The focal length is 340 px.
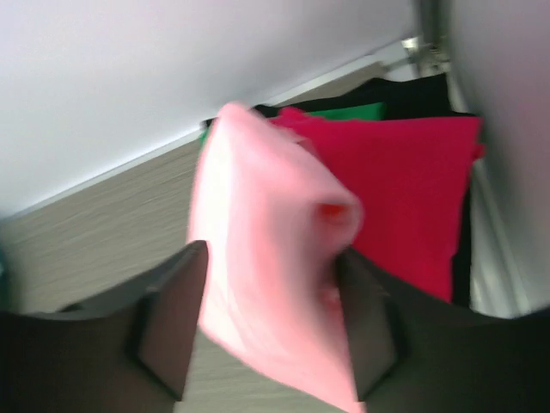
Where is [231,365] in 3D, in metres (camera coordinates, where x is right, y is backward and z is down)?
(-0.054, -0.405, 0.192)

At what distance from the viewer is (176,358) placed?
10.1 cm

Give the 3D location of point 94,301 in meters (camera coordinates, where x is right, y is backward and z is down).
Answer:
(-0.042, -0.077, 0.022)

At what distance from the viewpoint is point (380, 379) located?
0.269 feet

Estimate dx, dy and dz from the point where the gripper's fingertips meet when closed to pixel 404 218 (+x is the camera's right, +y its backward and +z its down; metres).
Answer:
(0.099, -0.102, -0.008)

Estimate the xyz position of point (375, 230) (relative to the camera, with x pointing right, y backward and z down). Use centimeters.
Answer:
(7.6, -25.5, 1.8)

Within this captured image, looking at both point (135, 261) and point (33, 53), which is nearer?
point (33, 53)

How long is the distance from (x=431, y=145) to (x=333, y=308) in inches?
6.59

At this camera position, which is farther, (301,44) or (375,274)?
(301,44)

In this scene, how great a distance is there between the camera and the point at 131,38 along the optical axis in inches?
10.50

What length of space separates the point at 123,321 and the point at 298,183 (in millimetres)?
88

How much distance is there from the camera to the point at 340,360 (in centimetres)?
13.2

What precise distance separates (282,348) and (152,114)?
33.0 cm

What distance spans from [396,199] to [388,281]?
0.170m

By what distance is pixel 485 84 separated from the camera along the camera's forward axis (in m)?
0.240

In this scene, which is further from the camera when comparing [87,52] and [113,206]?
[113,206]

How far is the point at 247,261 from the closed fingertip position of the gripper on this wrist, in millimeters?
12

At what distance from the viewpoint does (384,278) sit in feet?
0.323

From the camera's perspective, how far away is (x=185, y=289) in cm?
10.9

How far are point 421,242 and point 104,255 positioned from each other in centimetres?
46.5

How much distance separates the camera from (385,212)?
25.4 cm

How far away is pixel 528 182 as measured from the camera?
0.203 metres

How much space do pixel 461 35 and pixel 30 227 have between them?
0.718 metres

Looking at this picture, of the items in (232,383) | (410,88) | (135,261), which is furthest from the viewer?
(135,261)

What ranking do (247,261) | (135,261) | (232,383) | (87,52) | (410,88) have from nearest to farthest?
(247,261)
(87,52)
(410,88)
(232,383)
(135,261)

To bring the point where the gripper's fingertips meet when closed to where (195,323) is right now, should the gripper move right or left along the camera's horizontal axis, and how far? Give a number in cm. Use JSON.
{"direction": "left", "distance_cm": 2.7}

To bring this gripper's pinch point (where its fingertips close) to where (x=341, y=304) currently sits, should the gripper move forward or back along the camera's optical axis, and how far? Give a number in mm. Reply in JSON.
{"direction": "back", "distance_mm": 19}
